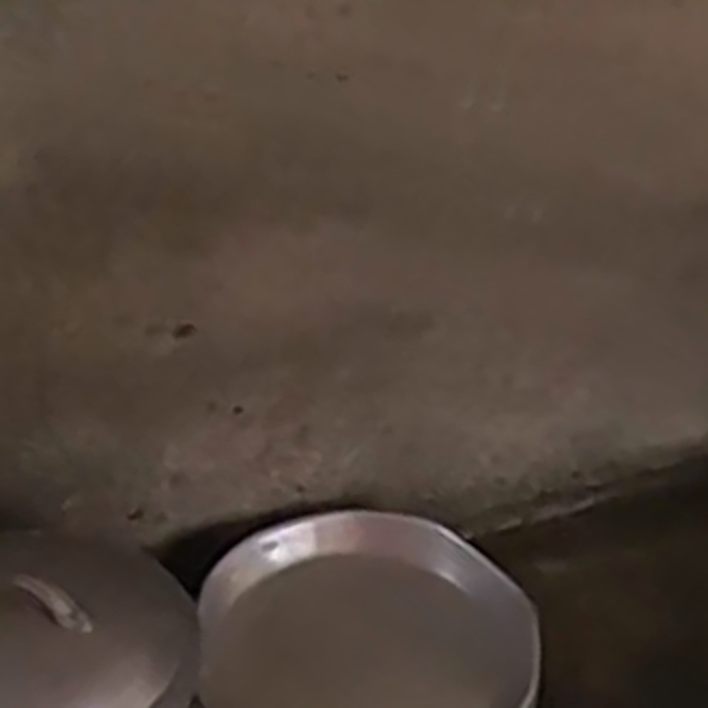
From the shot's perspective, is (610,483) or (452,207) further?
(610,483)

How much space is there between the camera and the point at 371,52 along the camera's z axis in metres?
0.656

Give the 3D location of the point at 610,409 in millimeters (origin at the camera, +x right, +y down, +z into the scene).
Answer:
(176, 39, 878)

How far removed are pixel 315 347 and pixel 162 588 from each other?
0.180 m

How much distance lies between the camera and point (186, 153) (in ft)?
2.133

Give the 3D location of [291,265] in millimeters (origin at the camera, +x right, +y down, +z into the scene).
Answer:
(-35, -49, 712)

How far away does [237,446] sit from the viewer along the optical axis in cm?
77.2

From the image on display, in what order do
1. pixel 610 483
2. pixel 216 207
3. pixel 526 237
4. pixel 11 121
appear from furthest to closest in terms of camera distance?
pixel 610 483, pixel 526 237, pixel 216 207, pixel 11 121

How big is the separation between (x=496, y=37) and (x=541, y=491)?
34.6 centimetres

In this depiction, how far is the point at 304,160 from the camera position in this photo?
680 millimetres

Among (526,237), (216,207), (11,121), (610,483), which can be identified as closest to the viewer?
(11,121)

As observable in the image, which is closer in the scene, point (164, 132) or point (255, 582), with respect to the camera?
point (164, 132)

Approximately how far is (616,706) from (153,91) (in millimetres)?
438

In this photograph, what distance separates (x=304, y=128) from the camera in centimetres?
66.7

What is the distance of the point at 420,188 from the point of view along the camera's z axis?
71.5cm

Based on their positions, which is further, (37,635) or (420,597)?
(420,597)

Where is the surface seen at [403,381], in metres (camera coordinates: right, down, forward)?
(0.031, 0.017, 0.790)

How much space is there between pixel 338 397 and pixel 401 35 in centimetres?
22.6

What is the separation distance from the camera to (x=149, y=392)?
72.4 cm

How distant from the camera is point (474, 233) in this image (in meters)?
0.745

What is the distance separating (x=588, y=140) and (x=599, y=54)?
0.053m

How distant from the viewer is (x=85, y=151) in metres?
0.623

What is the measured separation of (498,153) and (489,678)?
295 mm
